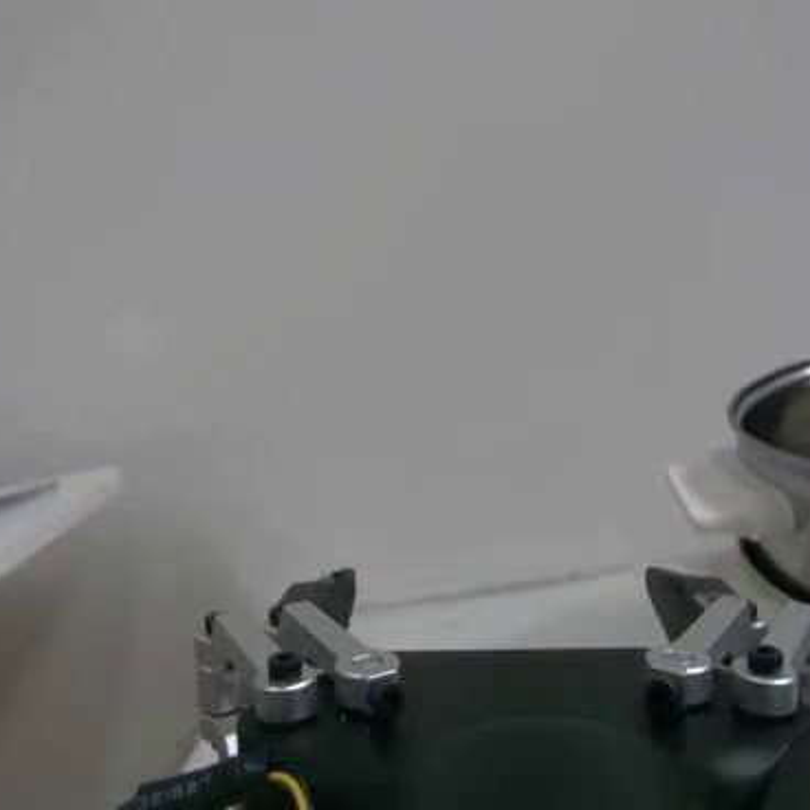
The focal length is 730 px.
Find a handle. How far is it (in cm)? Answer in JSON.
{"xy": [734, 505], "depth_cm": 34.3}
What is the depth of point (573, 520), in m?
0.705
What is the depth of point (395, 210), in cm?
64.2
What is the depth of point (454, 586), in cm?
72.5
